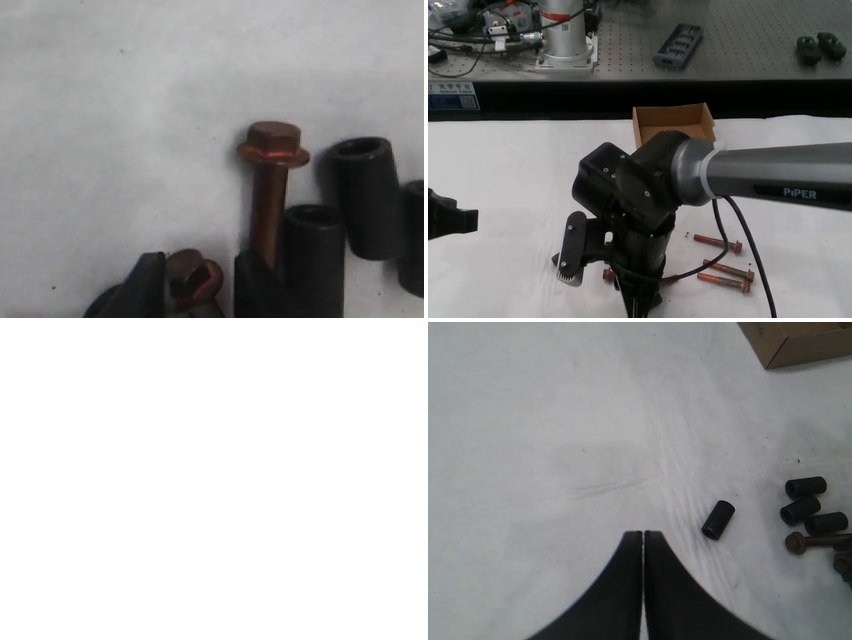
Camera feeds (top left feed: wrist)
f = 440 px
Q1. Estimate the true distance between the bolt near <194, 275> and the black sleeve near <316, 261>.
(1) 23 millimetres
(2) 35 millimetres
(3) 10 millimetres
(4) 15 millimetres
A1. 2

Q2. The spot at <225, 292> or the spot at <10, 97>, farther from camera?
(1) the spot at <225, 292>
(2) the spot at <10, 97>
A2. 1

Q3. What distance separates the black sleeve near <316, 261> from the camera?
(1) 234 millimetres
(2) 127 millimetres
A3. 2

